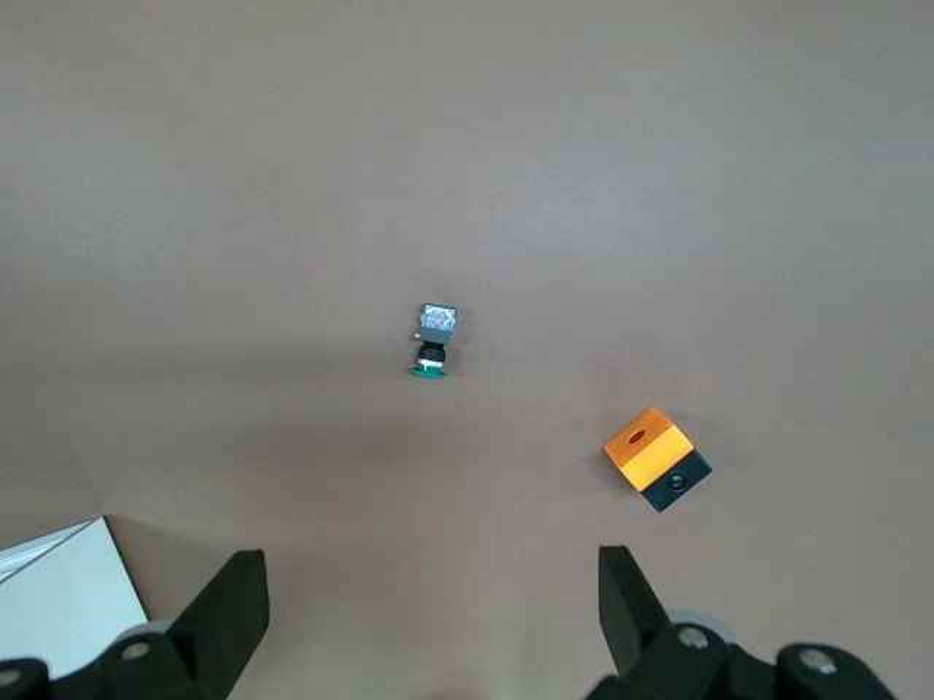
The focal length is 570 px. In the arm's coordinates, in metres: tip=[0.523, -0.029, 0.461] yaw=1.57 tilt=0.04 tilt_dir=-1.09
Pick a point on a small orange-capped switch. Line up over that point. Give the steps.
Small orange-capped switch: at (653, 452)
Where the gripper would land: (470, 350)
Error right in the picture ≈ 0.184 m
Error up in the picture ≈ -0.096 m
Picture right, in the arm's axes = (cos(yaw), sin(yaw)) = (cos(1.57), sin(1.57)) = (0.001, 1.000)
Picture up, in the arm's axes = (-sin(yaw), cos(yaw)) = (-1.000, 0.001)
Move = error right · picture right + error up · picture up = 0.184 · (0.001, 1.000) + (-0.096) · (-1.000, 0.001) = (0.096, 0.184) m
Goal = tip + move = (0.523, -0.029) + (0.096, 0.184) = (0.619, 0.155) m
Length of the move = √(0.096² + 0.184²) = 0.208 m
Lined up before the move (within 0.02 m)? 0.208 ≥ 0.02, so no
